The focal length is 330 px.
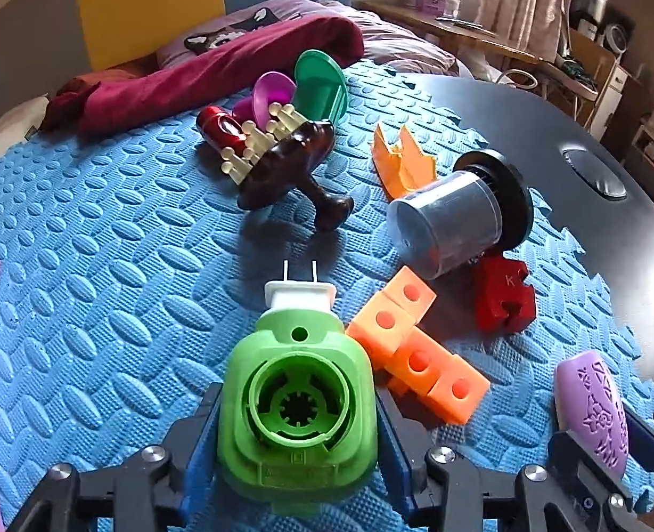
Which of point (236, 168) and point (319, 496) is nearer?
point (319, 496)

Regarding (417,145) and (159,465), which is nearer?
(159,465)

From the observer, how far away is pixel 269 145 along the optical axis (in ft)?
0.47

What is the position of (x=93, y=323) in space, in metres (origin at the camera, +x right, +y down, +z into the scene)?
(-0.118, 0.026, 0.133)

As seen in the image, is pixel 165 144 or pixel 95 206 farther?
pixel 165 144

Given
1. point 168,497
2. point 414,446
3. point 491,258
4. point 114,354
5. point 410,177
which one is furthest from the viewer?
point 410,177

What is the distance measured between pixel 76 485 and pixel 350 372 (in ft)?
0.28

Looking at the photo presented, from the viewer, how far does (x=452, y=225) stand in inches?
5.37

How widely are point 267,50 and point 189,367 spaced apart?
0.961ft

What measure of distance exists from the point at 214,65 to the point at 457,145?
9.41 inches

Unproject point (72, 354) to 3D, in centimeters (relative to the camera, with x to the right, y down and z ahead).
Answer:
(-12.6, 4.1, 12.2)

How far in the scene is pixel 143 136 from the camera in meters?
0.24

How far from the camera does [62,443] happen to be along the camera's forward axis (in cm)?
9.4

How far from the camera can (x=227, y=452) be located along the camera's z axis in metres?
0.08

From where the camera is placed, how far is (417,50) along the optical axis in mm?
486

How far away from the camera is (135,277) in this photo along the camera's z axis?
0.15 metres

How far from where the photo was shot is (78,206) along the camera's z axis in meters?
0.19

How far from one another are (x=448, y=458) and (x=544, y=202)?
24.7 centimetres

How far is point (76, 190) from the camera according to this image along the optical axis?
19.8cm

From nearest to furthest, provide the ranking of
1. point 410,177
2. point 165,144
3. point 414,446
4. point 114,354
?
point 414,446
point 114,354
point 410,177
point 165,144

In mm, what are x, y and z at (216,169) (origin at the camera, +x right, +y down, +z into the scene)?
(-74, -67, 209)

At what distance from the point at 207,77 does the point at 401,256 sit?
0.25 meters
